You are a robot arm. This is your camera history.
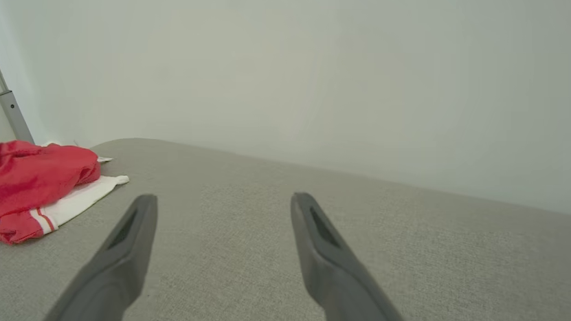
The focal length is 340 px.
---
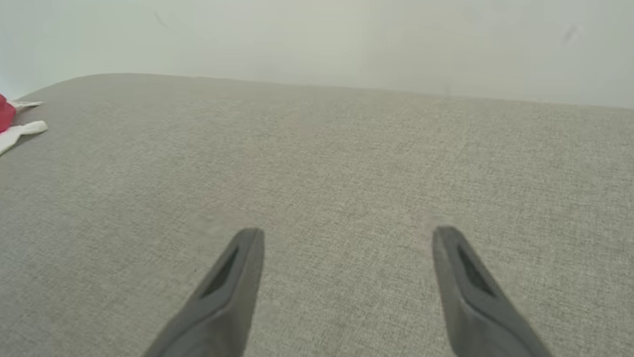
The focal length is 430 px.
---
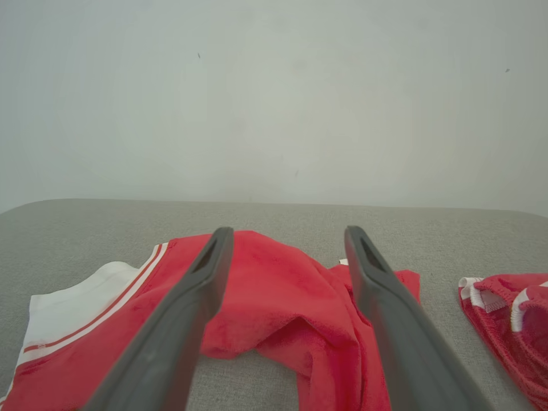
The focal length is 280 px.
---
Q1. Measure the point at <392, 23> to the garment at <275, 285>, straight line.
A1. Measured in 3D, the distance from the point at <392, 23> to the garment at <275, 285> is 18.2 inches.

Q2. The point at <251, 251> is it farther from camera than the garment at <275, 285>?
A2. yep

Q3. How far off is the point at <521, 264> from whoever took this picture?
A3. The distance from the camera to the point at <521, 264> is 11.5 inches.

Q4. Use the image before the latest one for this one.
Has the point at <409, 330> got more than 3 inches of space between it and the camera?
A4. yep

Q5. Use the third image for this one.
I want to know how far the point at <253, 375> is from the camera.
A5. The point at <253, 375> sits 8.6 inches from the camera.

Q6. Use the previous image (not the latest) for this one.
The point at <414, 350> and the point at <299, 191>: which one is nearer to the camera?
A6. Of the point at <414, 350> and the point at <299, 191>, the shallower in depth is the point at <414, 350>.

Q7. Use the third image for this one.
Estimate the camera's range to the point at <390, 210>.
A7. As far as I can tell, the point at <390, 210> is 16.8 inches from the camera.

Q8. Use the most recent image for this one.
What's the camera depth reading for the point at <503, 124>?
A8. The depth of the point at <503, 124> is 17.9 inches.

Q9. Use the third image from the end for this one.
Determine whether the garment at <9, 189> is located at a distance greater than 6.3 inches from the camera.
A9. yep

